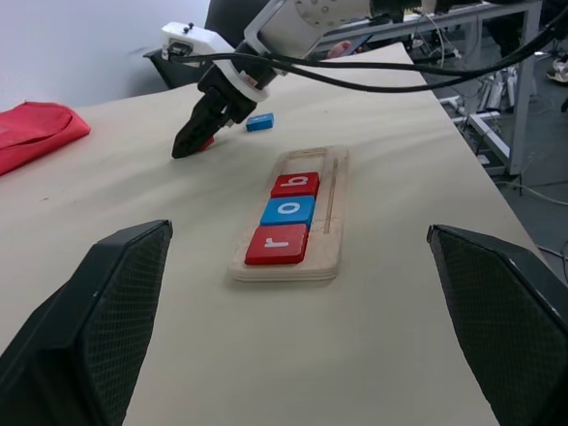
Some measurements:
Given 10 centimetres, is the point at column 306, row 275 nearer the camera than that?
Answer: no
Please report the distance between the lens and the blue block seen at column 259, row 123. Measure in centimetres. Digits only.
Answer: 43.2
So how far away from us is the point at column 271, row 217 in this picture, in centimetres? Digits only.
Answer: 24.5
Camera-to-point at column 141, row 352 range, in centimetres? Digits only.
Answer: 7.9
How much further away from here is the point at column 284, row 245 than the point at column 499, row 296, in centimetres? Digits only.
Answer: 14.2
